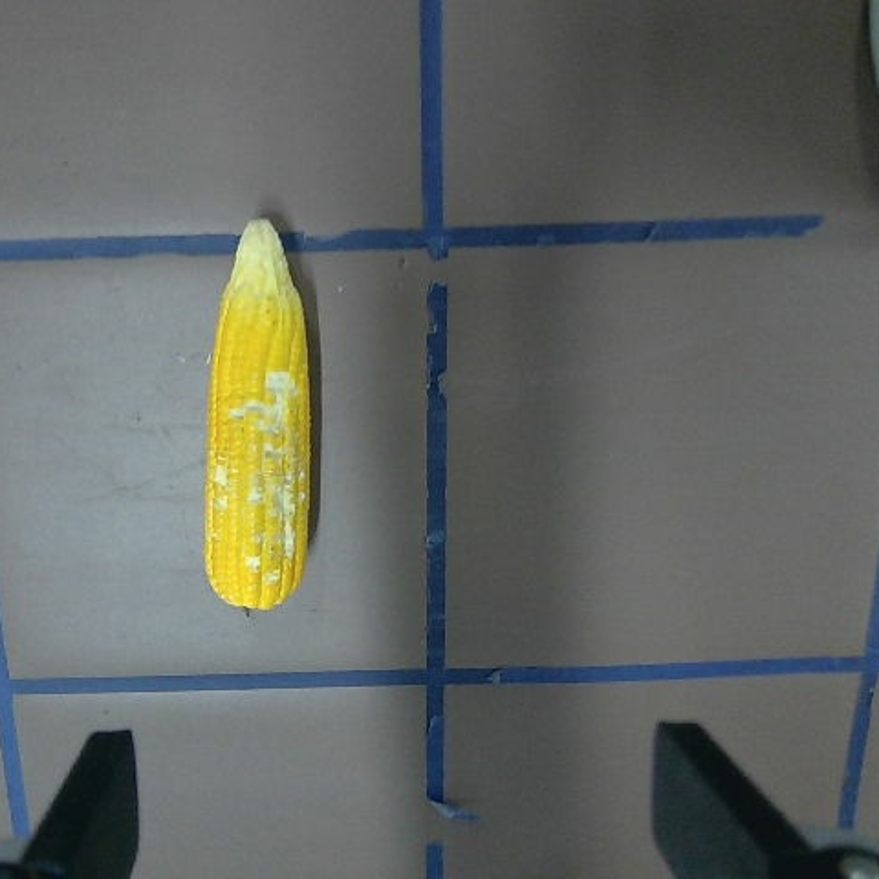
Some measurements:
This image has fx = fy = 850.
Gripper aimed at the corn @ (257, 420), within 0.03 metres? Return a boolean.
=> False
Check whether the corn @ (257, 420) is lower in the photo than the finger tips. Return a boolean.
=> False
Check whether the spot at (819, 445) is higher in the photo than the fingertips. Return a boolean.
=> True
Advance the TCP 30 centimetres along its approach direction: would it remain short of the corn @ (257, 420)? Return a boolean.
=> False
